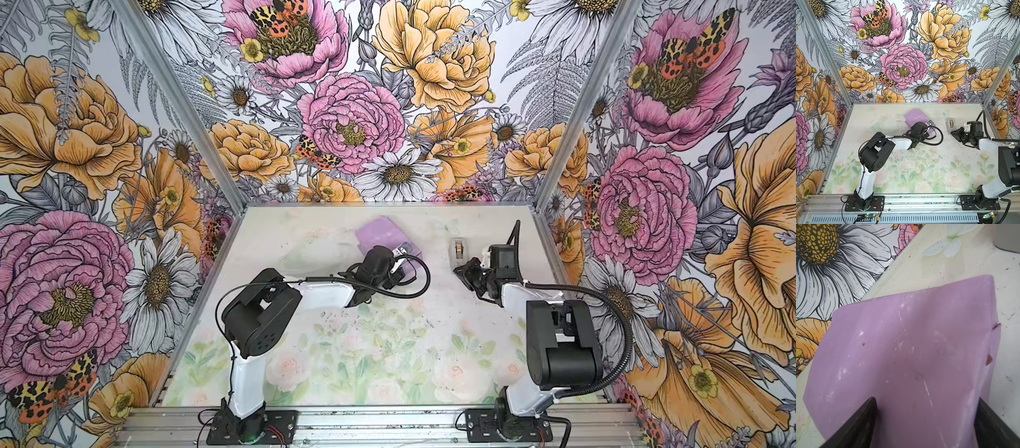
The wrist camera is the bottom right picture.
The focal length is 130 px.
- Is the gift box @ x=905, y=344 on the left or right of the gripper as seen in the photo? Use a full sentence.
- The side of the gripper that the gift box @ x=905, y=344 is on is the left.
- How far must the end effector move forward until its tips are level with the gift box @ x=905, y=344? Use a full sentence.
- Along the gripper's pointing direction, the gift box @ x=905, y=344 lies ahead of the fingertips by 3.2 cm.
